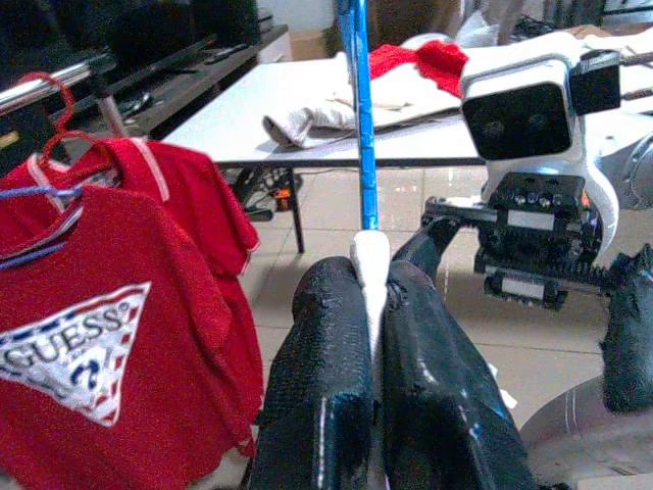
Question: Need the farther of pixel (239, 343) and pixel (470, 70) from the camera.
Answer: pixel (239, 343)

Question: Can you tell me which is farther away, pixel (22, 197) or pixel (433, 235)?
Answer: pixel (22, 197)

Question: Camera-wise, pixel (136, 160) or pixel (501, 256), which is closer?
Answer: pixel (501, 256)

Question: Distance from pixel (239, 343) to pixel (501, 256)? Round it. Don't use digits.
Answer: seventy-five centimetres

Question: Roughly how far is pixel (173, 469) from pixel (22, 197) in the actual scene? Round it. Don't use digits.
Answer: fifty-six centimetres

